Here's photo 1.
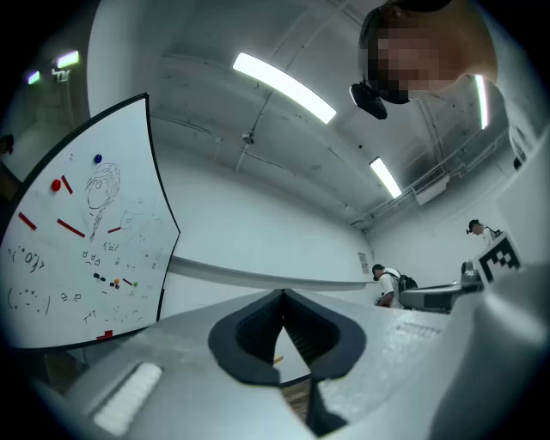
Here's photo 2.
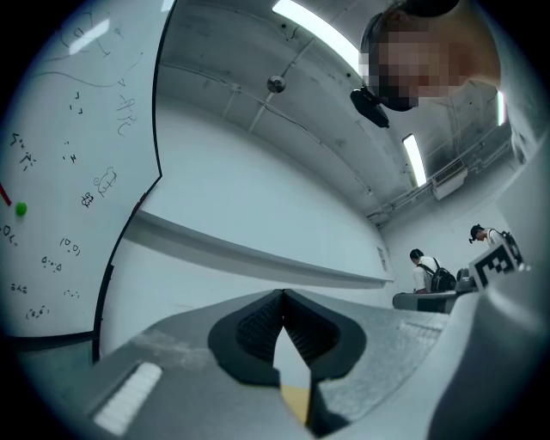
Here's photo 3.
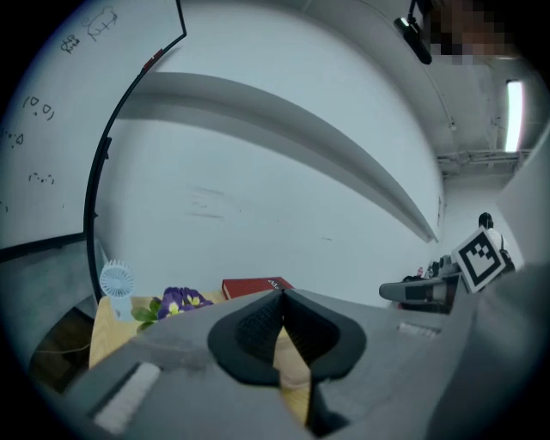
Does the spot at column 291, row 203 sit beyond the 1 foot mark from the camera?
yes
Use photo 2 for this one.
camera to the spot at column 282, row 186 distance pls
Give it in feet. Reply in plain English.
In camera coordinates, the spot at column 282, row 186 has a depth of 4.4 feet.
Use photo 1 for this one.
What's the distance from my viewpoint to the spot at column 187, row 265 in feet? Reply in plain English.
Looking through the camera, the spot at column 187, row 265 is about 3.8 feet away.
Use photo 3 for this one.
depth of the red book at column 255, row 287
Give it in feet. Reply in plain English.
The red book at column 255, row 287 lies at roughly 1.3 feet from the camera.
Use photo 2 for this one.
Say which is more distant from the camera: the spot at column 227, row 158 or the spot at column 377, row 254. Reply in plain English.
Measured from the camera, the farther of the spot at column 227, row 158 and the spot at column 377, row 254 is the spot at column 377, row 254.
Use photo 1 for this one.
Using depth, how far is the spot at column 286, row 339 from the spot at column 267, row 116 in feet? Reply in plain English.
From the spot at column 286, row 339 to the spot at column 267, row 116 it is 9.8 feet.
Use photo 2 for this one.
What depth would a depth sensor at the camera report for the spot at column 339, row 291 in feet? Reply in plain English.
The camera sees the spot at column 339, row 291 at a depth of 4.3 feet.
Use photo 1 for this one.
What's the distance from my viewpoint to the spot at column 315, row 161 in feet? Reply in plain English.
The range from the camera to the spot at column 315, row 161 is 7.0 feet.
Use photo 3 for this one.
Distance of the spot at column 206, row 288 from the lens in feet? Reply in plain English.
Seen from the camera, the spot at column 206, row 288 lies at a depth of 1.6 feet.
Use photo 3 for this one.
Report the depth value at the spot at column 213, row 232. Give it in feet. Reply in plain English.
The depth at the spot at column 213, row 232 is 1.6 feet.
